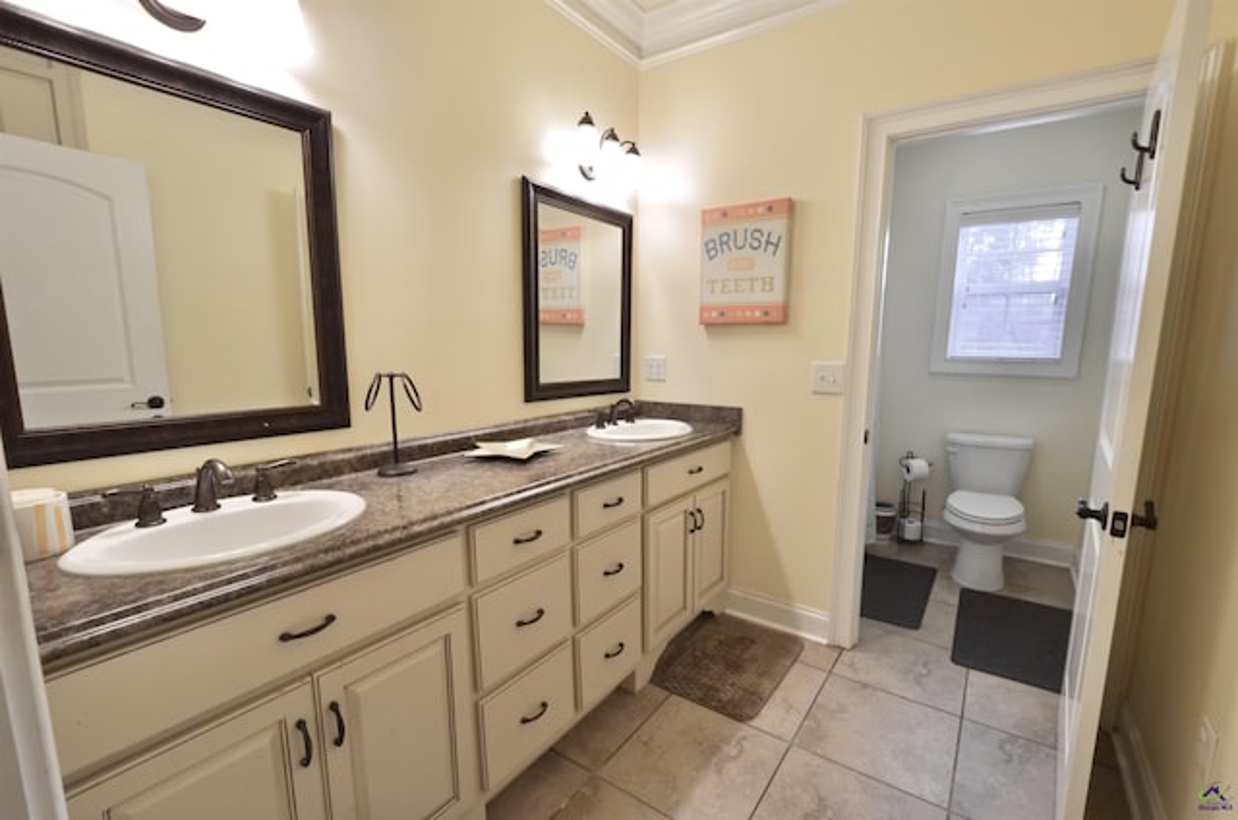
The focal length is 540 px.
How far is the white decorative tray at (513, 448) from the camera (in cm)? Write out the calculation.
Opposite edges: (465, 455), (562, 446)
Actual size ≈ 31.0 cm
Size in pixels = √((562 − 465)² + (455 − 446)²) = 97 px
Depth = focal length × actual size ÷ size in pixels = 540 × 31.0 ÷ 97 = 172.6 cm
